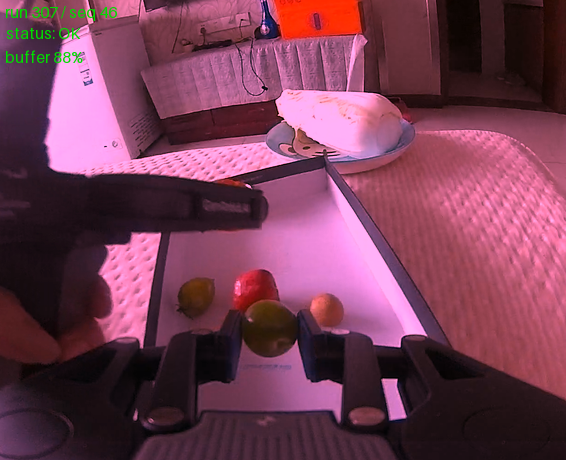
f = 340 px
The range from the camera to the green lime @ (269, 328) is thirteen centimetres.
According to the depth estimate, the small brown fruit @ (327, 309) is twenty-two centimetres from the camera.
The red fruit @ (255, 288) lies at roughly twenty-four centimetres from the camera.
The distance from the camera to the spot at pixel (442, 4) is one hundred fifty-three centimetres.
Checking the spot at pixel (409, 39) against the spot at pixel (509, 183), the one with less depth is the spot at pixel (509, 183).
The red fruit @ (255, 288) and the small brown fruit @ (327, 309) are five centimetres apart.
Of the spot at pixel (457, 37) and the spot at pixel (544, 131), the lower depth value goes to the spot at pixel (544, 131).
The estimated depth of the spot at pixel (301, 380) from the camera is twenty centimetres.
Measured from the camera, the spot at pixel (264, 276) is twenty-four centimetres away.
